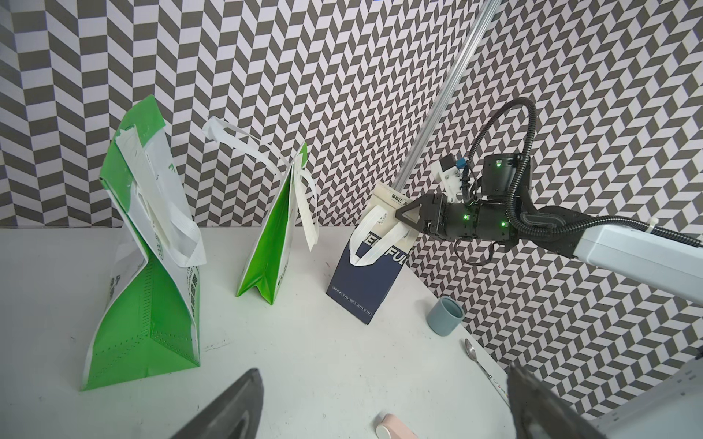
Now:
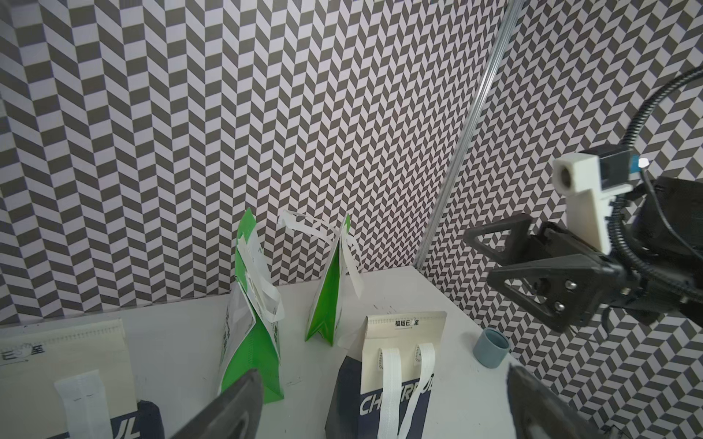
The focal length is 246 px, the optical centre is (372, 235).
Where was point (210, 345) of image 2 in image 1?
[87, 295]
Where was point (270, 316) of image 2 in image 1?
[180, 258]
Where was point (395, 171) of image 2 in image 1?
[368, 112]
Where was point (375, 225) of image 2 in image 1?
[335, 173]
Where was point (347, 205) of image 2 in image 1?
[306, 141]
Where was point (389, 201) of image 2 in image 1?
[355, 147]
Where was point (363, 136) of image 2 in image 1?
[335, 51]
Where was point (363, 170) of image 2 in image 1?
[329, 99]
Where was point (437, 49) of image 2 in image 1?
out of view
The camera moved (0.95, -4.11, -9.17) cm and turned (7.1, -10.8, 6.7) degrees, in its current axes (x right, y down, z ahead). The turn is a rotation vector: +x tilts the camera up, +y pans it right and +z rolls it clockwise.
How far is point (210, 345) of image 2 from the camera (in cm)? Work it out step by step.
In image 1: (87, 295)
Lens distortion: small
Corrected for the turn = (87, 295) rotated by (-7.1, 10.8, -6.7) degrees = (177, 342)
Shift in x = 177 - 210 = -33 px
Pixels from centre = 177 - 372 = -195 px
Depth = (focal length · move right - pixels from centre · move ahead) / shift = (246 · 0.95 - (-195) · (-9.17)) / (-33) = (233.7 - 1788.15) / (-33) = -1554.45 / (-33) = 47.1 cm
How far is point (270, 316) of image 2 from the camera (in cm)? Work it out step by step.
In image 1: (180, 258)
Lens distortion: small
Corrected for the turn = (180, 258) rotated by (-7.1, 10.8, -6.7) degrees = (247, 303)
Shift in x = 247 - 270 = -23 px
Pixels from centre = 247 - 372 = -125 px
Depth = (focal length · move right - pixels from centre · move ahead) / shift = (246 · 0.95 - (-125) · (-9.17)) / (-23) = (233.7 - 1146.25) / (-23) = -912.55 / (-23) = 39.7 cm
